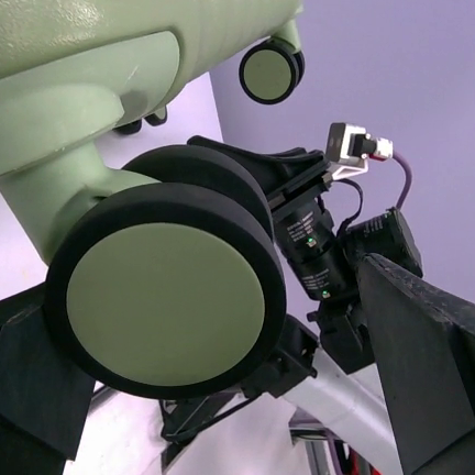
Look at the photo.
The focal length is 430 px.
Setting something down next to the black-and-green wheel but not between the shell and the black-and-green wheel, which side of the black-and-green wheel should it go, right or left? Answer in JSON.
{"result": "right"}
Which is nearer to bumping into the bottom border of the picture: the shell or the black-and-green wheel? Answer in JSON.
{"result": "the black-and-green wheel"}
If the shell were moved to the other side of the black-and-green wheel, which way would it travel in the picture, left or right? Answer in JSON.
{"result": "right"}
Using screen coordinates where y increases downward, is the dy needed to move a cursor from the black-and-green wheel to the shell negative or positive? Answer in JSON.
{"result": "negative"}
